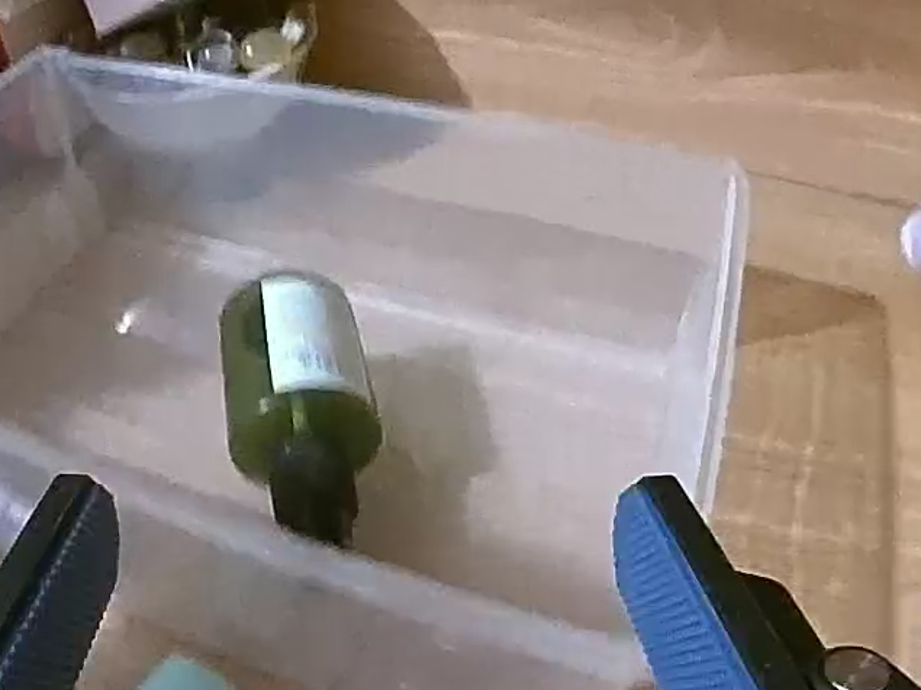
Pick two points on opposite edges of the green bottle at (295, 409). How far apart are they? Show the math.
True size ~ 3.8 cm
Edges: (227, 415), (374, 403)
Size in the image = sqrt((374 - 227)**2 + (415 - 403)**2) = 147 px
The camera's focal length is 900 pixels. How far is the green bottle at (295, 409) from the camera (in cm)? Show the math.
Depth = focal length * true size / size in the image = 900 * 3.8 / 147 = 23.3 cm
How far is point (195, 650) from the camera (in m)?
0.21
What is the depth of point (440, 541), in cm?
24.0
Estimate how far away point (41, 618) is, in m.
0.08
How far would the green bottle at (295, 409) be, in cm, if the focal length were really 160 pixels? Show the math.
Depth = focal length * true size / size in the image = 160 * 3.8 / 147 = 4.1 cm
